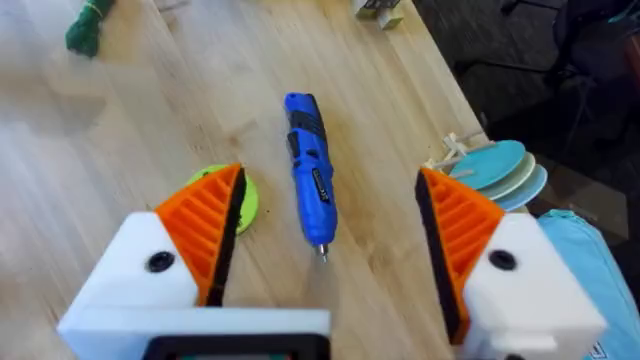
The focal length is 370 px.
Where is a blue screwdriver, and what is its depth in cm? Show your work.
Location: (307, 164)
Endpoints: (300, 93), (324, 246)
Apparent size = √((324 − 300)² + (246 − 93)²) = 155 px
Physical size ≈ 20.6 cm
Distance = focal length × physical size / apparent size = 370 × 20.6 / 155 = 49.2 cm
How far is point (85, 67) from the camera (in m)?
0.44
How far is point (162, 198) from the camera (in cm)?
43.7
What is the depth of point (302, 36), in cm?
55.5
